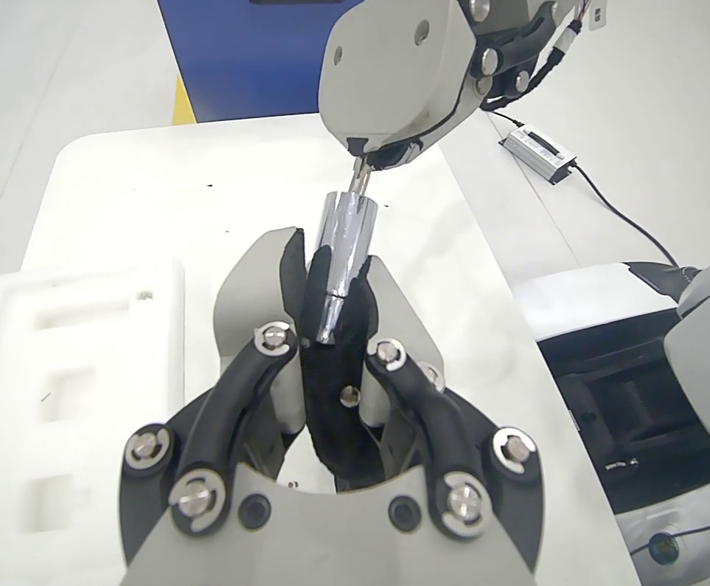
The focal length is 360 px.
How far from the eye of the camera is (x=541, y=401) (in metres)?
0.388

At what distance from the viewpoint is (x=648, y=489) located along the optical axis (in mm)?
610

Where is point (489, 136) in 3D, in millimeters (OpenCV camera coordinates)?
(601, -697, 1541)

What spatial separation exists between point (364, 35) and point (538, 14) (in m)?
0.062

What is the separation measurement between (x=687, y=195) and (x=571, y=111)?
0.632m

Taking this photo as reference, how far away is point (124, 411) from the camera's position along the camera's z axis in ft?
1.032

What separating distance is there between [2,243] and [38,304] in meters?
1.106

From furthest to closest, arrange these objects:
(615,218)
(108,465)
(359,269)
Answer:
(615,218) → (108,465) → (359,269)

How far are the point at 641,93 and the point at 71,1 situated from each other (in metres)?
3.356

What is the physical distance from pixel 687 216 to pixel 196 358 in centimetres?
191.5

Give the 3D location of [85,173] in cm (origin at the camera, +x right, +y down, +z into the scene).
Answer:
(-40.4, -17.8, 48.0)

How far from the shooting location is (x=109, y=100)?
1411 mm

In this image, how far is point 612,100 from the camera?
176.1 centimetres

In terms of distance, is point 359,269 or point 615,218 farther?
point 615,218

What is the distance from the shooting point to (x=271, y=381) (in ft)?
0.264

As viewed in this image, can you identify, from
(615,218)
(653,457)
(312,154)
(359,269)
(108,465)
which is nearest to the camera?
(359,269)

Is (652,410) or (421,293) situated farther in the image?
(652,410)

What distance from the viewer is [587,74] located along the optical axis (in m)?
1.851

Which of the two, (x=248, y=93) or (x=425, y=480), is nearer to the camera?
(x=425, y=480)

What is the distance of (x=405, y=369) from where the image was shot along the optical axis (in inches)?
3.37

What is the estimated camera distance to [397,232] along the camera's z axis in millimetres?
478

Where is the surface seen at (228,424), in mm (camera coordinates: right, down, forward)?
(-26, 27, 72)

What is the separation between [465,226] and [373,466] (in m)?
0.436
